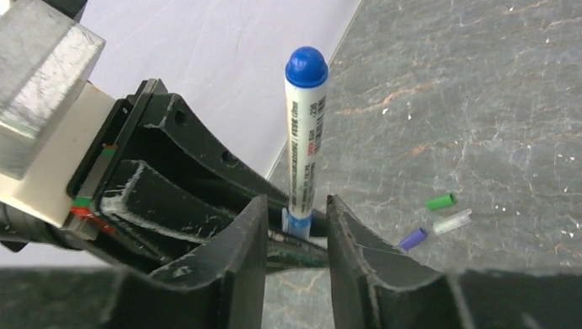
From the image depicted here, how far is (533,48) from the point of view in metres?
0.41

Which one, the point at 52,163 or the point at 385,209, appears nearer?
the point at 52,163

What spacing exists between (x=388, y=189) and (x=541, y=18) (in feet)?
0.90

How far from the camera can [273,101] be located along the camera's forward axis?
2.417ft

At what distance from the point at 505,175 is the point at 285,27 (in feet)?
1.64

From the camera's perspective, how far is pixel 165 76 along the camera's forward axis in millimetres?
607

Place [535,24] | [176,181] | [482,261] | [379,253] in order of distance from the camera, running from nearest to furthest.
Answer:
1. [379,253]
2. [176,181]
3. [482,261]
4. [535,24]

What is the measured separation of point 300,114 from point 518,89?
40.2cm

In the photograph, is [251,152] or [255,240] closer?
[255,240]

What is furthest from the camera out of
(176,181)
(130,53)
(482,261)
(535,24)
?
(130,53)

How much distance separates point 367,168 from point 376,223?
0.279ft

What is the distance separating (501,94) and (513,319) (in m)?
0.46

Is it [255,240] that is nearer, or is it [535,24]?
[255,240]

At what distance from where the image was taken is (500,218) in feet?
1.19

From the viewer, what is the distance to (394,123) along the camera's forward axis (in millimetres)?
515

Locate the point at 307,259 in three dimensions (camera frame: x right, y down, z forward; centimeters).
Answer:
(0.9, 5.0, 19.3)

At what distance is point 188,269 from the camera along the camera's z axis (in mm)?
76

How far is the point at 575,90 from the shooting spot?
0.36 meters

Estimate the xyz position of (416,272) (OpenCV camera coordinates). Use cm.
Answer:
(2.6, 2.2, 7.4)

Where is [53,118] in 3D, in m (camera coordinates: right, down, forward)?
(-0.066, -0.013, 0.103)

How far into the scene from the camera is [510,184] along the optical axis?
1.210 ft

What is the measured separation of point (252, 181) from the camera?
18.6 centimetres

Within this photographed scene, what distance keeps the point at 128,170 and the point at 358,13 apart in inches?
26.09
